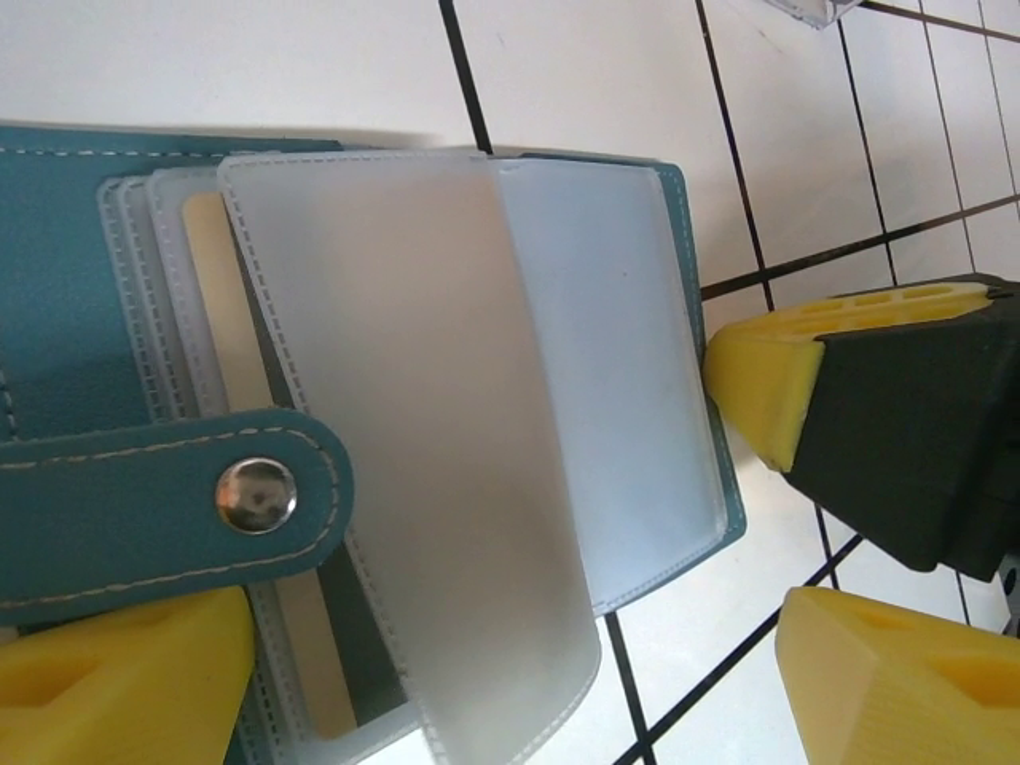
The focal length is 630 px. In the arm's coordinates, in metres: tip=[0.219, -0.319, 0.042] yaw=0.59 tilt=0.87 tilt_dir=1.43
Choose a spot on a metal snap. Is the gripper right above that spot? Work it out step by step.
Metal snap: at (255, 494)
Going straight down, the gripper lands at: (473, 604)
Error right in the picture ≈ -0.038 m
Error up in the picture ≈ 0.018 m
Picture right, in the arm's axes = (cos(yaw), sin(yaw)) = (cos(0.59), sin(0.59)) = (0.831, 0.556)
Picture up, in the arm's axes = (-sin(yaw), cos(yaw)) = (-0.556, 0.831)
Move = error right · picture right + error up · picture up = -0.038 · (0.831, 0.556) + 0.018 · (-0.556, 0.831) = (-0.042, -0.006) m
Target = tip + move = (0.219, -0.319) + (-0.042, -0.006) = (0.177, -0.325) m
Length of the move = √((-0.042)² + (-0.006)²) = 0.042 m
Lined up (within 0.02 m)? 0.042 ≥ 0.02, so no
